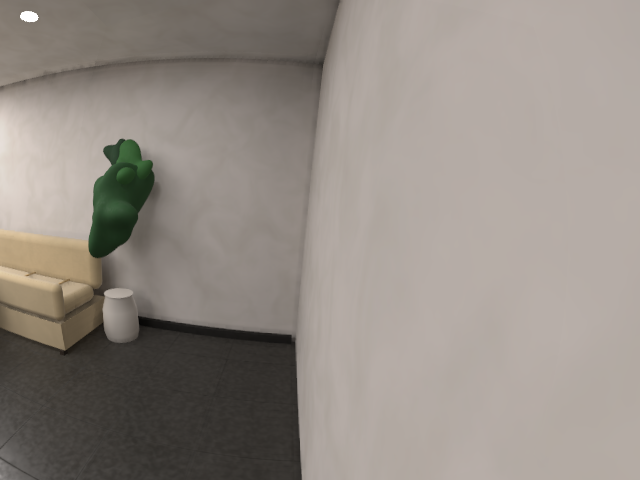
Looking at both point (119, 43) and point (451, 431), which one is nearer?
point (451, 431)

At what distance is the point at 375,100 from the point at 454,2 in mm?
387

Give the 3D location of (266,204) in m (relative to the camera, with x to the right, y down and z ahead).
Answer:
(-0.537, -0.356, 3.124)

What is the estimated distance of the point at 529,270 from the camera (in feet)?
0.601

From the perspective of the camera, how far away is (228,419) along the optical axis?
6.333 feet

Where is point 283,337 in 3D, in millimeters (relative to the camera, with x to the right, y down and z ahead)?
(-392, 1046, 3264)

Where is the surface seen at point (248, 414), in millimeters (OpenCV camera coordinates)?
(-523, 1275, 2027)

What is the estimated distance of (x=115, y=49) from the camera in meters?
2.370

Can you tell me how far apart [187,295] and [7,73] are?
390.3 cm

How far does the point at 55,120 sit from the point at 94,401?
327.2 centimetres

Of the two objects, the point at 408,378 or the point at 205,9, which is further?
the point at 205,9

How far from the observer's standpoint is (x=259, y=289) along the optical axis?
3.239 meters

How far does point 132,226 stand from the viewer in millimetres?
2526

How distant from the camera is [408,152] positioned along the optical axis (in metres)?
0.444

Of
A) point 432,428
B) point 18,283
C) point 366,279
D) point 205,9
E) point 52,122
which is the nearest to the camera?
point 432,428

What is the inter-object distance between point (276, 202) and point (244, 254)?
62.6 cm

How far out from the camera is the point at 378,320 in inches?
20.55

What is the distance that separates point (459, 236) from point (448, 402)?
163 millimetres

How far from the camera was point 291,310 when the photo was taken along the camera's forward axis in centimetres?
330.1

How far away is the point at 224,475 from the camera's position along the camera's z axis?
1.407 m

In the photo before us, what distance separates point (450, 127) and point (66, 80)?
14.611ft

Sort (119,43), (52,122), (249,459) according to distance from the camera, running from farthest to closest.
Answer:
1. (52,122)
2. (119,43)
3. (249,459)

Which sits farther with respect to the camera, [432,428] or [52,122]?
[52,122]
